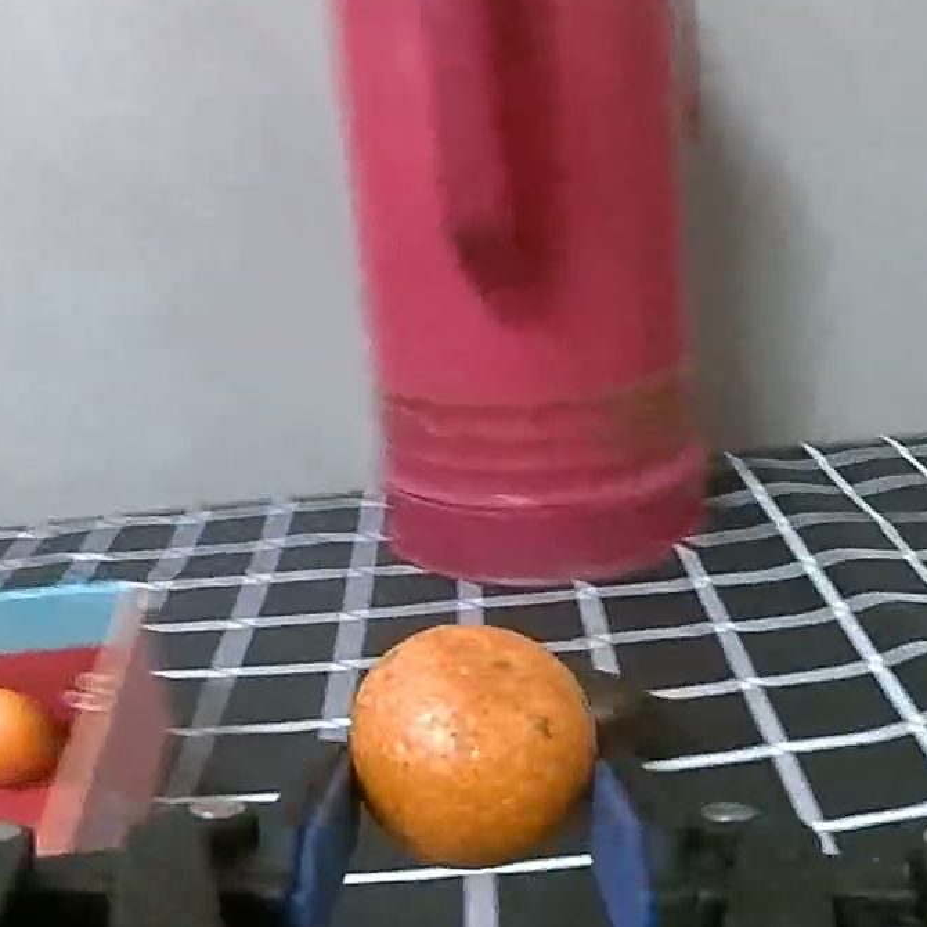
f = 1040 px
The estimated width of the small orange at (468, 731) is 3.6 cm.
